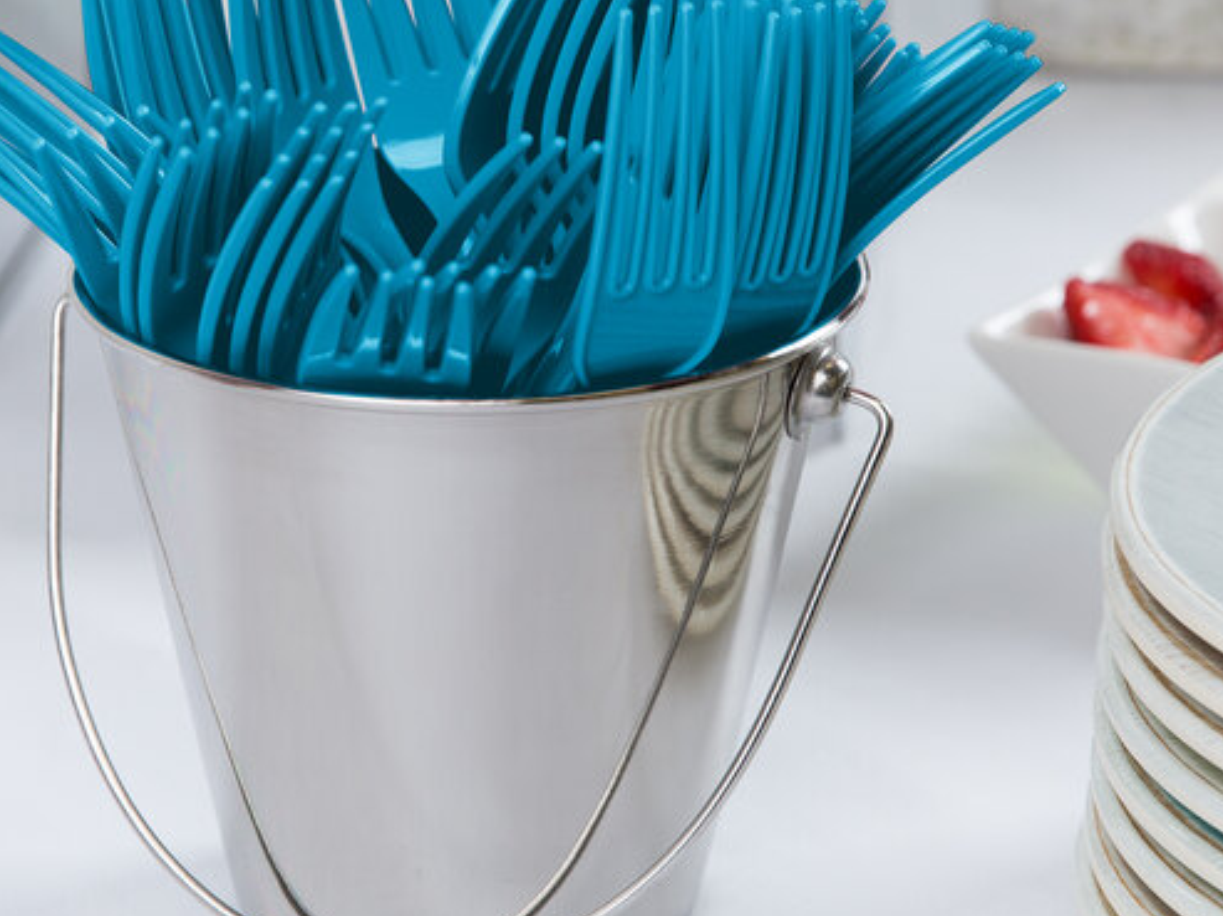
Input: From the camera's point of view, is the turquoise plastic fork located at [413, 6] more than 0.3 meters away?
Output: Yes.
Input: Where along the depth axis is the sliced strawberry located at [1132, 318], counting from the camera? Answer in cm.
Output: It's roughly 75 centimeters from the lens.
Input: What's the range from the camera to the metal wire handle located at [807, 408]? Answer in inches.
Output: It's 22 inches away.
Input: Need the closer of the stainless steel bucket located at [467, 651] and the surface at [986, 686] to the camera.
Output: the stainless steel bucket located at [467, 651]
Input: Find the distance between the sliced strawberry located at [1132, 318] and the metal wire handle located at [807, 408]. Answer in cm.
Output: I get 21 centimeters.
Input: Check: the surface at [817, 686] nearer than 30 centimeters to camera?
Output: No.
